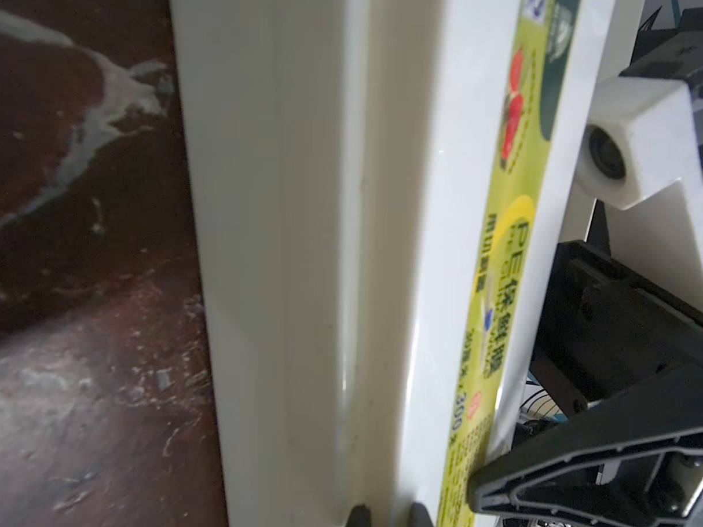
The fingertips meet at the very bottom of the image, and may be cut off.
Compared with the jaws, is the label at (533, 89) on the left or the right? Right
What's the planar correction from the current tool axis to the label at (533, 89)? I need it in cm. 2.8 cm right / 8.8 cm up
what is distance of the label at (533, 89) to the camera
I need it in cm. ~7.4 cm
